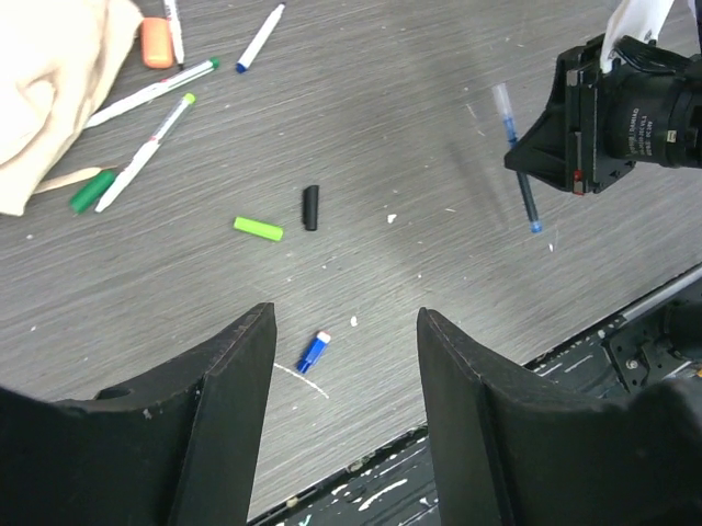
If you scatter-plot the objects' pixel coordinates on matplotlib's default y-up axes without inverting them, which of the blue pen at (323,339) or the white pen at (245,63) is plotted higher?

The blue pen.

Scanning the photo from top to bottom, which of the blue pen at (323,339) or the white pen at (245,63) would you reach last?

The blue pen.

